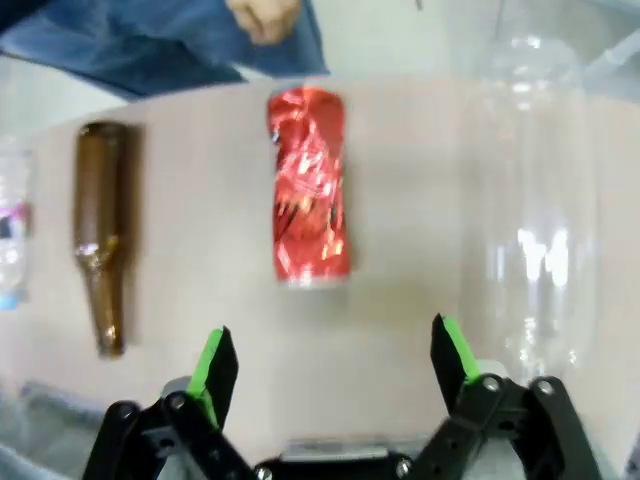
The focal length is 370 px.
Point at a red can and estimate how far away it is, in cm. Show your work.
Pixel: (305, 114)
Endpoints: (305, 87), (313, 285)
Size in pixels = √((313 - 305)² + (285 - 87)²) = 198 px
Actual size ≈ 12.4 cm
Distance = focal length · actual size / size in pixels = 370 · 12.4 / 198 = 23.2 cm
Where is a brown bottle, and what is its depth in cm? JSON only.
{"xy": [101, 149], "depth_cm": 24.9}
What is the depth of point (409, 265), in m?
0.259
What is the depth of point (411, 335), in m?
0.261
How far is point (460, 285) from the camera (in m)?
0.253
